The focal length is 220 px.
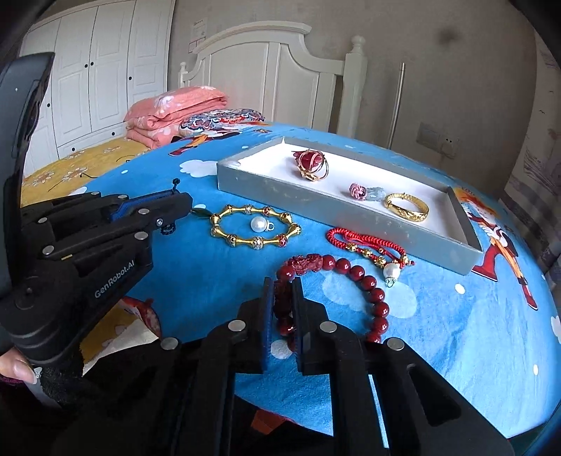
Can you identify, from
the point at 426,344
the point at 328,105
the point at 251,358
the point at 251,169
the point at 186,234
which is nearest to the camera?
the point at 251,358

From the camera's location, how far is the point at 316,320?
0.086m

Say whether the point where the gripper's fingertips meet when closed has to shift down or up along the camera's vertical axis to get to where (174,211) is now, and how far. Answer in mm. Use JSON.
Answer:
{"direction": "up", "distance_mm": 50}

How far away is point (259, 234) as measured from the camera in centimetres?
18.6

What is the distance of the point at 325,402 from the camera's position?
0.273ft

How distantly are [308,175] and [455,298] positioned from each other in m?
0.223

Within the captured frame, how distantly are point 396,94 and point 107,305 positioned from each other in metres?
0.897

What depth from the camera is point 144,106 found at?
3.109ft

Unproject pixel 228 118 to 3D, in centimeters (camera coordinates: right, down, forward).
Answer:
(-21.0, -44.1, 74.0)

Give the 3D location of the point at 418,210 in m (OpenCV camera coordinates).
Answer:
(0.179, -0.028, 0.243)

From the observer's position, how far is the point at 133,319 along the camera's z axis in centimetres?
11.1

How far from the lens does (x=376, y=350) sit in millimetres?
68

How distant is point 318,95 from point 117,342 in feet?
3.399

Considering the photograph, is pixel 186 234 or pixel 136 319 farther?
pixel 186 234

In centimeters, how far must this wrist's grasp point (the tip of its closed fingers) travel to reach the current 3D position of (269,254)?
4.5

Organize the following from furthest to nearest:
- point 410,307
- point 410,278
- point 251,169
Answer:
point 251,169 → point 410,278 → point 410,307

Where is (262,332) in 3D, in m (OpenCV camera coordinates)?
(-0.008, 0.039, 0.077)

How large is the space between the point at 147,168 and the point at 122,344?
0.990 feet

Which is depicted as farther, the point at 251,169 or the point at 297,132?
the point at 297,132

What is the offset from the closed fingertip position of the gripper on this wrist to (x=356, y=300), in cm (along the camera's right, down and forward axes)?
(5.0, 1.1, 1.0)

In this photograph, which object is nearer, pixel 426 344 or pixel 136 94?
pixel 426 344

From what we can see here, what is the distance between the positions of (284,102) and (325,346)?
111.8 cm

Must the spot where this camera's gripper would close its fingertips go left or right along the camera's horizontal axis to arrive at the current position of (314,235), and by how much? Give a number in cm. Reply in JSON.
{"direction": "right", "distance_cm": 2.8}

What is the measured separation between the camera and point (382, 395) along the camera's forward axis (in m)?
0.052

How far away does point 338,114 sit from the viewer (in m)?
0.815

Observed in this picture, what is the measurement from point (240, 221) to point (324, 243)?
0.261ft

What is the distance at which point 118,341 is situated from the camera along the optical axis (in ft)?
0.309
